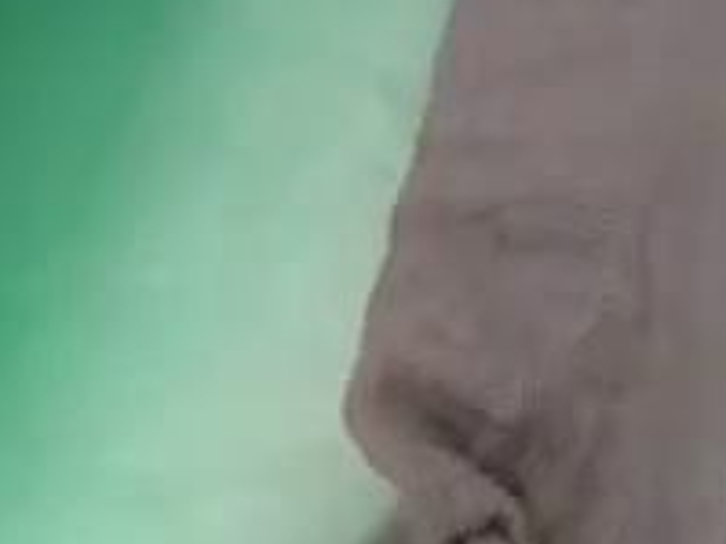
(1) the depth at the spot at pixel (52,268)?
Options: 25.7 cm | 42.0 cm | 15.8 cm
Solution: 25.7 cm
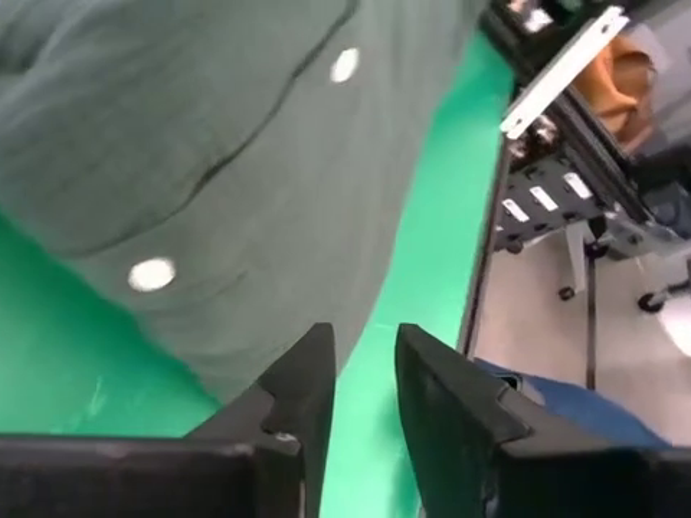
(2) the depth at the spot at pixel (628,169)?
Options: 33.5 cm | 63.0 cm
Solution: 63.0 cm
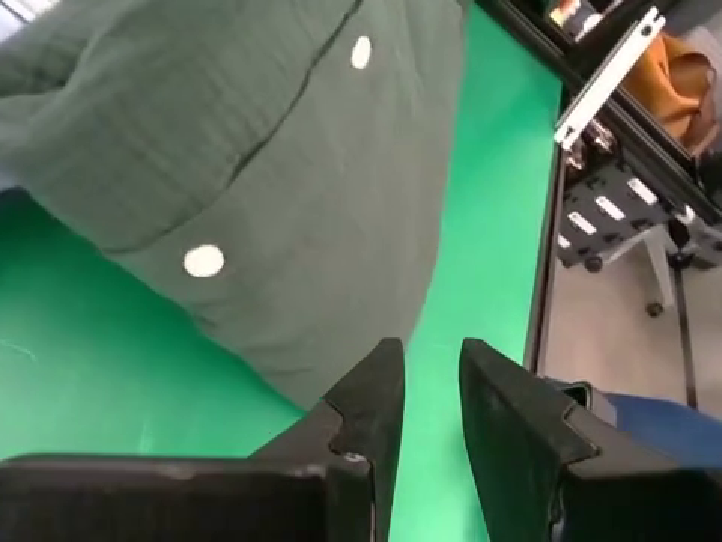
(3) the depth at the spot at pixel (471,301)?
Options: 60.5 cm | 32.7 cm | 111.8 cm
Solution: 32.7 cm
